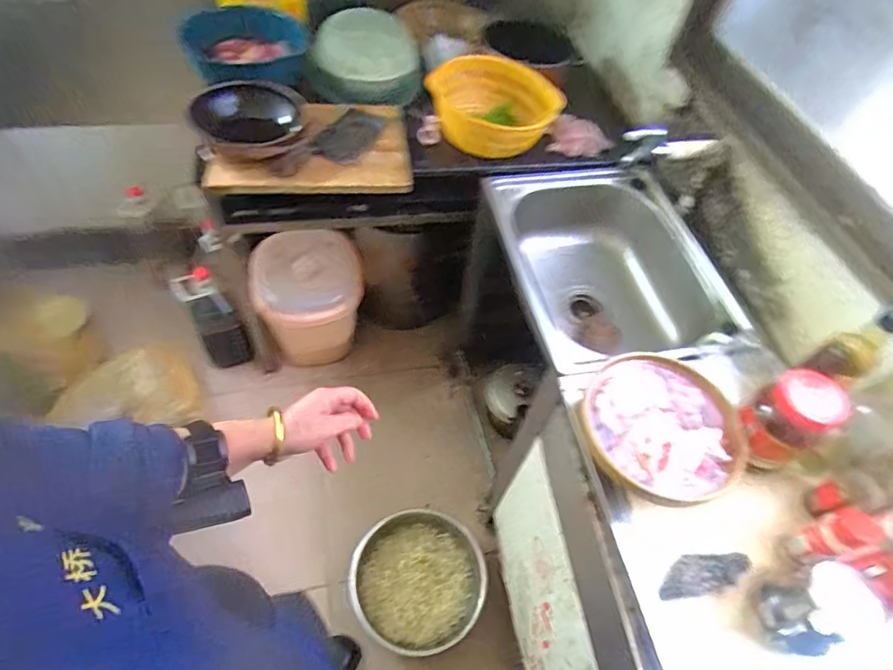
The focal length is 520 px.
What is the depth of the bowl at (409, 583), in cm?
127.8
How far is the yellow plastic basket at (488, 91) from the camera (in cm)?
110.8
